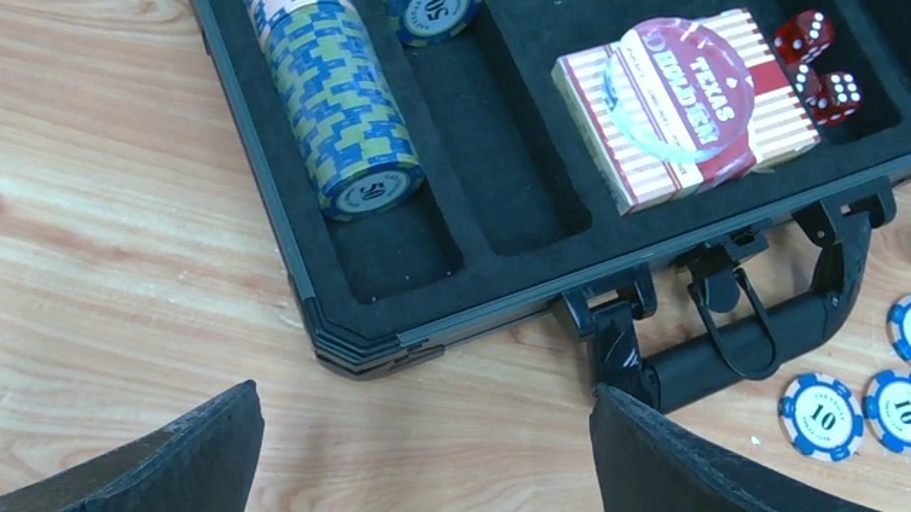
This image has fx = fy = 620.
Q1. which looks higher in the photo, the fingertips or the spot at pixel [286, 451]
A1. the fingertips

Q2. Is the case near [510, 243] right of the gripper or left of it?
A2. right

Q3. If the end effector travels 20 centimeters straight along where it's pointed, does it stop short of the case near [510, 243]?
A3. no

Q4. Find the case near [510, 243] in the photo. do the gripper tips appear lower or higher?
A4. lower

